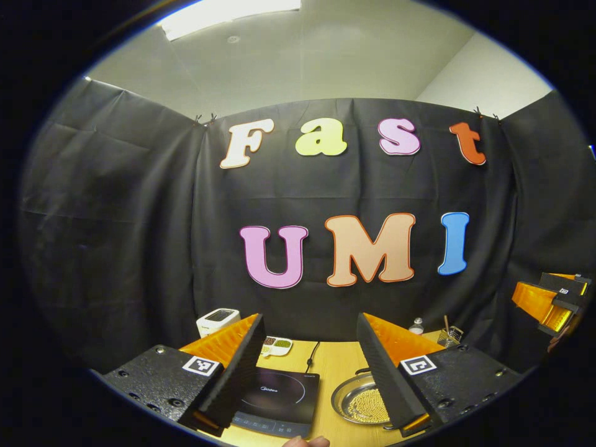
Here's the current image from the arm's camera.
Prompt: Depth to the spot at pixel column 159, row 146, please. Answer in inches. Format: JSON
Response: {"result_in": 30.9}

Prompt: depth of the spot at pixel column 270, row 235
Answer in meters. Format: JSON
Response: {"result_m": 0.830}

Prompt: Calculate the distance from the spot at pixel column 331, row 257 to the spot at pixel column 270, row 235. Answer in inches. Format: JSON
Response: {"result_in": 10.7}

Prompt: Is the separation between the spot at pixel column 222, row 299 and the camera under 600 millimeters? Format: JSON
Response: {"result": false}

